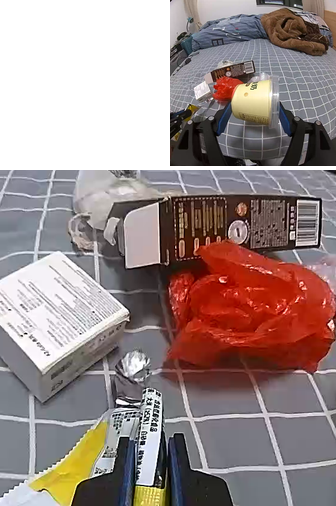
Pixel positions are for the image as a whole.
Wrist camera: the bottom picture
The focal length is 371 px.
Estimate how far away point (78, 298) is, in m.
0.218
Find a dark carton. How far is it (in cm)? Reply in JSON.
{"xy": [213, 229], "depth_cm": 22.9}
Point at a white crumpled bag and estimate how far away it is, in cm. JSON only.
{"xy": [104, 193], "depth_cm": 30.8}
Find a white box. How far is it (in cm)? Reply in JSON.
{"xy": [50, 322], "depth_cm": 20.3}
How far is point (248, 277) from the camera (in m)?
0.200
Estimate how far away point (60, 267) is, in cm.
22.9
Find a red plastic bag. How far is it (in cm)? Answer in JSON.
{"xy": [249, 310], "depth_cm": 19.9}
